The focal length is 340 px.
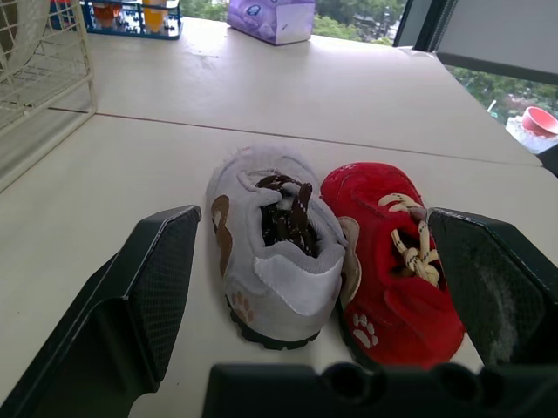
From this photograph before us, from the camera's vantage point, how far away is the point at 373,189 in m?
0.20

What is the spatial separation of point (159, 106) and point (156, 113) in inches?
0.58

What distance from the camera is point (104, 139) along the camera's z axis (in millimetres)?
270

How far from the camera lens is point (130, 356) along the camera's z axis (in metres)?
0.06

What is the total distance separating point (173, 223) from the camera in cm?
8.2

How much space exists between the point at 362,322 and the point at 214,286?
0.258 feet

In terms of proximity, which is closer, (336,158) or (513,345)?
(513,345)

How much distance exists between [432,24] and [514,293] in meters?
0.83

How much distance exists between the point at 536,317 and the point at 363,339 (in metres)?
0.11

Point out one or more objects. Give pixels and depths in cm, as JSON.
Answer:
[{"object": "grey shoe", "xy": [271, 244], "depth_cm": 15.9}, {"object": "red shoe", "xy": [392, 279], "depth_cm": 15.0}, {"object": "purple tissue box", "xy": [271, 15], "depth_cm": 50.2}]

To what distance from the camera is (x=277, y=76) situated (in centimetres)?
42.5

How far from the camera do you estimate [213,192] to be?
210 millimetres

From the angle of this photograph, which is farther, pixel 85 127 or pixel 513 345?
pixel 85 127

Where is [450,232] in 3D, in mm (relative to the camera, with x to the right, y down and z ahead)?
(45, 7, 89)

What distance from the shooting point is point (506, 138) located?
0.39 meters

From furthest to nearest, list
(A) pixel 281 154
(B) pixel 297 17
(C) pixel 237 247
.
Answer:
(B) pixel 297 17 → (A) pixel 281 154 → (C) pixel 237 247

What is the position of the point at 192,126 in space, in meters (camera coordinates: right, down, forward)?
(-0.077, -0.072, 0.302)

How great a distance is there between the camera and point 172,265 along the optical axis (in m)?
0.08
